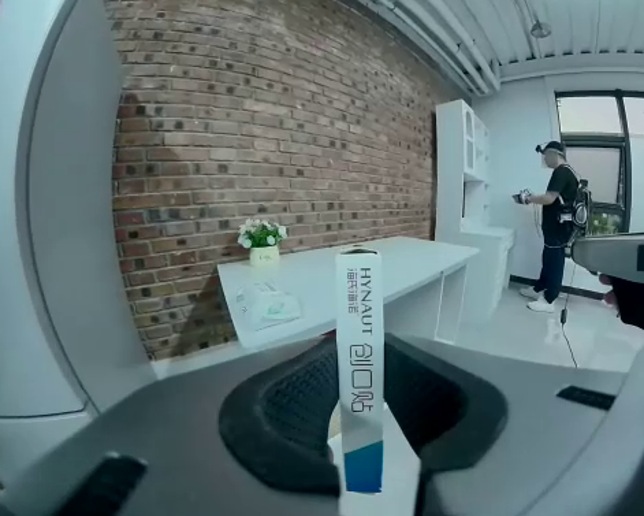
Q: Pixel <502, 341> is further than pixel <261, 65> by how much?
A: about 16.4 inches
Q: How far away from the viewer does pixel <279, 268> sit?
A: about 31.4 inches
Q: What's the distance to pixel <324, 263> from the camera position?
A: about 34.0 inches
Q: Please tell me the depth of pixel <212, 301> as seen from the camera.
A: about 34.7 inches
